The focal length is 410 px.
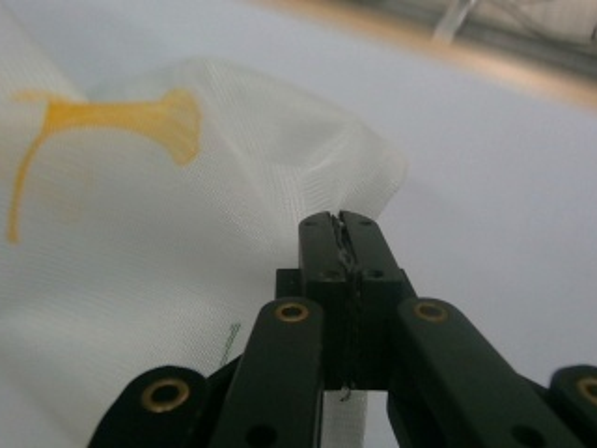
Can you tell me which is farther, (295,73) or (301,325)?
(295,73)

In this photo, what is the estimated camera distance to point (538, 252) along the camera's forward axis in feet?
0.65

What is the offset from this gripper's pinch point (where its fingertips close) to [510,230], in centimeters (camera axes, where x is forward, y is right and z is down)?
(9.1, 9.7, -0.3)

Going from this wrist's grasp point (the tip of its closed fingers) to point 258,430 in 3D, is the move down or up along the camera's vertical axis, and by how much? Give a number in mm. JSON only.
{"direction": "down", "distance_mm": 20}

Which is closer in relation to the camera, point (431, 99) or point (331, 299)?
point (331, 299)

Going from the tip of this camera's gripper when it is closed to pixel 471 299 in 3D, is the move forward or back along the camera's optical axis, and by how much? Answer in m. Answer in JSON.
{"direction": "forward", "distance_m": 0.071}

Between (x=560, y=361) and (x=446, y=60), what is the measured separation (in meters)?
0.20

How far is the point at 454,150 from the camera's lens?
229 mm

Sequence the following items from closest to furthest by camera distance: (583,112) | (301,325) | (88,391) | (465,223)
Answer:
(301,325) < (88,391) < (465,223) < (583,112)

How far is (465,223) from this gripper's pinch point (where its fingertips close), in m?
0.12

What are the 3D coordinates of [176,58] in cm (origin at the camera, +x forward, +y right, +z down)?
(26.8, -8.1, -10.9)

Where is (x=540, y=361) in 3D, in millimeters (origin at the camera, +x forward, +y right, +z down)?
(172, 104, 59)

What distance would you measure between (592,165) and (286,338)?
23.8 centimetres

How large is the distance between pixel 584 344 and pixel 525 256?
0.04 m

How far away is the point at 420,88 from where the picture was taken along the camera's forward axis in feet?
0.84

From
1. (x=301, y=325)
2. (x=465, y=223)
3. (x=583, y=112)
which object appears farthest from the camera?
(x=583, y=112)

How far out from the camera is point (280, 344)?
67mm

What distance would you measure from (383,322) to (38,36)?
31.4 cm

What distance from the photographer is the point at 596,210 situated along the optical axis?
0.695 ft

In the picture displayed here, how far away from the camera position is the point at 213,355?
17.0 cm

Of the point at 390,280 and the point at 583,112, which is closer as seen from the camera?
the point at 390,280

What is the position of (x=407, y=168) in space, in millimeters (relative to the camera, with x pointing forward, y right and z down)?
(219, 59, -30)

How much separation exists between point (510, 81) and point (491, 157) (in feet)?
0.23

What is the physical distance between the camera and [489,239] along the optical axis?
0.654 ft

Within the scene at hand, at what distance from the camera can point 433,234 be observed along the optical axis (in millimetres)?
200

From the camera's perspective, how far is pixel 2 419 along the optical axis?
6.35 inches

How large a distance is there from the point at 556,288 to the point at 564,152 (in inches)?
3.54
